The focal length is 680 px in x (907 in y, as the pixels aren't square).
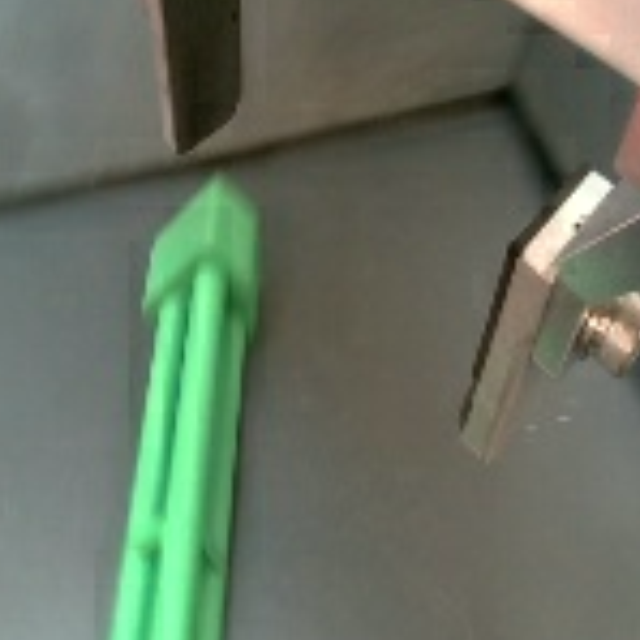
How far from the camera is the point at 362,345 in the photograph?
0.855ft

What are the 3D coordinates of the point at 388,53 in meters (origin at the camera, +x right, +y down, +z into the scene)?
(0.031, -0.090, 0.313)

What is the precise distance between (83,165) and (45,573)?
13.6 cm

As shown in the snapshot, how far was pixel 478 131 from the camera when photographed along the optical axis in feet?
1.07

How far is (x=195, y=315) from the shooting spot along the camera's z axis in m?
0.22

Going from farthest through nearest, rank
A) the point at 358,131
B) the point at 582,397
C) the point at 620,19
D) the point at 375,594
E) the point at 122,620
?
the point at 358,131
the point at 582,397
the point at 375,594
the point at 122,620
the point at 620,19

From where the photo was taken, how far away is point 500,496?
0.758 feet

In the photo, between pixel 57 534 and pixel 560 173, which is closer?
pixel 57 534

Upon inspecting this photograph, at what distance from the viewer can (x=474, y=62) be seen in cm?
32.3

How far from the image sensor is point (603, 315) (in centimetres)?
11.2

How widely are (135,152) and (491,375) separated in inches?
8.30

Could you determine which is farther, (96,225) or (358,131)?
(358,131)

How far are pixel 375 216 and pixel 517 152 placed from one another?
76 millimetres

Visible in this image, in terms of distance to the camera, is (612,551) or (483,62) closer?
(612,551)

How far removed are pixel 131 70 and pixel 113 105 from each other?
0.01 metres

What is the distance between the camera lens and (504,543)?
22.2 centimetres

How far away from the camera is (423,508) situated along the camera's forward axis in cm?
22.7

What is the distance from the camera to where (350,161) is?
0.31 metres

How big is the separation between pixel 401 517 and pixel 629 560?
0.07 metres

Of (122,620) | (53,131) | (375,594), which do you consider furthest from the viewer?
(53,131)

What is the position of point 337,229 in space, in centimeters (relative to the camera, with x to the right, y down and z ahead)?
(0.7, -2.8, 29.1)

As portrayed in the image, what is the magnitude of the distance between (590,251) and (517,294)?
1.3 centimetres

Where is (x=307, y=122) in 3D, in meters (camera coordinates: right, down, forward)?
(-0.006, -0.066, 0.308)
